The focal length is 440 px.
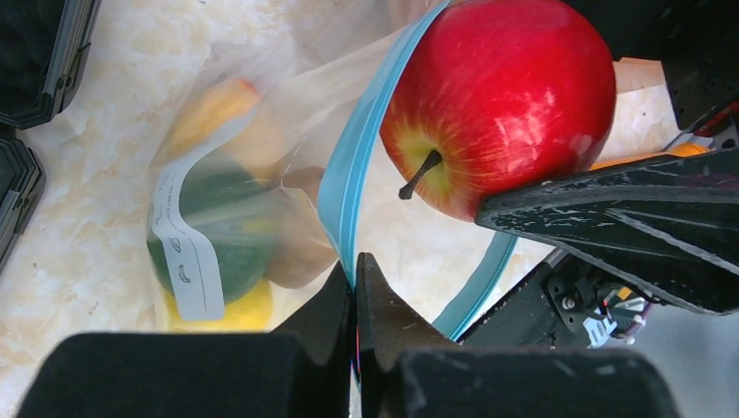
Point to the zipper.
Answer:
[351, 167]

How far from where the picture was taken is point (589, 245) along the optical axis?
5.39 inches

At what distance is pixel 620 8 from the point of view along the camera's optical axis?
6.35 inches

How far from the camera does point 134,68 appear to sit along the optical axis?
0.983 ft

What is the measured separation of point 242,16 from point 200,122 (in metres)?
0.096

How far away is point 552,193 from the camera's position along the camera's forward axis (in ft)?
0.400

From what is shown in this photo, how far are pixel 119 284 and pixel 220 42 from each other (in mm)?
192

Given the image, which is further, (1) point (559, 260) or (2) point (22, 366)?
(1) point (559, 260)

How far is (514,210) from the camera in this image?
0.128m

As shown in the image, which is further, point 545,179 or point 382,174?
point 382,174

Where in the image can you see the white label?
(188, 257)

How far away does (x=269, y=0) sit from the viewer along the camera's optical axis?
347mm

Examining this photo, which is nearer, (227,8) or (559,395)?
(559,395)

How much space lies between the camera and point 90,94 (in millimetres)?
287

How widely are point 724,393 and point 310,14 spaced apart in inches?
29.45

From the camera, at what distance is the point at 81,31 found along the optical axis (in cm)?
22.2

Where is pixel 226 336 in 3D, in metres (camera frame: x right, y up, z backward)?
(-0.011, -0.010, -0.034)

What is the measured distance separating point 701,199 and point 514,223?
46 millimetres

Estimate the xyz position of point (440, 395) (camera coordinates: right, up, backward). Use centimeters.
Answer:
(0.5, -1.3, -3.1)
